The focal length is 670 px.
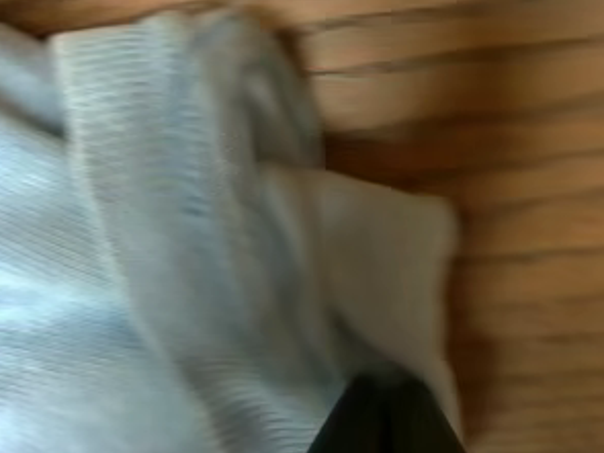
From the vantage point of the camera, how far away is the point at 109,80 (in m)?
0.112

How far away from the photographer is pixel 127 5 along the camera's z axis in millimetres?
125

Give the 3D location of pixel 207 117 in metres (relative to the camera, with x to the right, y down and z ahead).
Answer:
(-0.015, -0.018, 0.111)

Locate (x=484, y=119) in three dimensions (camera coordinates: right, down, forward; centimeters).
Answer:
(3.4, -2.0, 12.0)

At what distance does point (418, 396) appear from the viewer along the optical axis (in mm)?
85

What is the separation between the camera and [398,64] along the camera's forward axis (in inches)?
4.72

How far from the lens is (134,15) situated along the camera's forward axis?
0.411ft

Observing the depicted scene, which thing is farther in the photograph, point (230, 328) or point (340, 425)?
point (230, 328)

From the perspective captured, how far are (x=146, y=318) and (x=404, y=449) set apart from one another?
0.056m

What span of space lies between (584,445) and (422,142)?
0.075 meters

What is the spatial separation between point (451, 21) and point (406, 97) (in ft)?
0.053

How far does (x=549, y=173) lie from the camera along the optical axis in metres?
0.122

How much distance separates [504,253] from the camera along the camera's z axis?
5.05 inches

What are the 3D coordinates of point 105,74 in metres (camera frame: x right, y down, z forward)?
(-0.032, -0.025, 0.112)

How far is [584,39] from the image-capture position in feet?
0.370

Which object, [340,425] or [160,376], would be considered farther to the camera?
[160,376]

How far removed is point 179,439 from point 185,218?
3.7cm

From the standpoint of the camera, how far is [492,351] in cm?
13.6

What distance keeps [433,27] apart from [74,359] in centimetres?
8.3
